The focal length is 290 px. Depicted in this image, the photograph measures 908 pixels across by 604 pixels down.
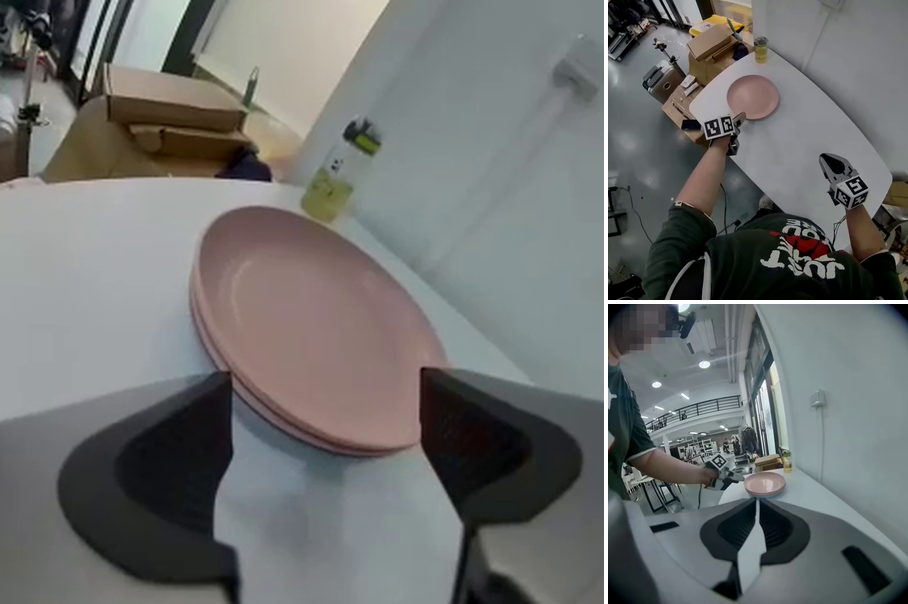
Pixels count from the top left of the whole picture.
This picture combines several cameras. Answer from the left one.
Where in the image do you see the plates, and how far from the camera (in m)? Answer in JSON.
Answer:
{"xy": [309, 324], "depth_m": 0.280}

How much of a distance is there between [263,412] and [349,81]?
55.5 cm

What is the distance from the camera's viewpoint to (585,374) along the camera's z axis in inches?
17.98

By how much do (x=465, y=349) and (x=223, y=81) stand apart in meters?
1.235

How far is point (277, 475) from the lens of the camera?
180mm

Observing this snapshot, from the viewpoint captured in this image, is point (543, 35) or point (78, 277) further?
point (543, 35)

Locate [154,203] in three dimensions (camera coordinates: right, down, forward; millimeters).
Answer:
(-166, -104, 292)

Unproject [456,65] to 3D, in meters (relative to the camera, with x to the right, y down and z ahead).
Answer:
(0.271, -0.407, 0.351)

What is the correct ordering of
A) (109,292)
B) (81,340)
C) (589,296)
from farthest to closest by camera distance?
(589,296) → (109,292) → (81,340)

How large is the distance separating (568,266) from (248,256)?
55.7 cm

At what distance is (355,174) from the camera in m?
0.412

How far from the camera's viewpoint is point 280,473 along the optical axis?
182 mm

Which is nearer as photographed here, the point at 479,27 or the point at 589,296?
the point at 479,27

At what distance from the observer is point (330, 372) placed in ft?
0.830

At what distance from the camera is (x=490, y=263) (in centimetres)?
47.9

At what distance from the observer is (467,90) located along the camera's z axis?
0.364 m

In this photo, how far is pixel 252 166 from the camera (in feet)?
1.690

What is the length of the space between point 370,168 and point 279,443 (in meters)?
0.504
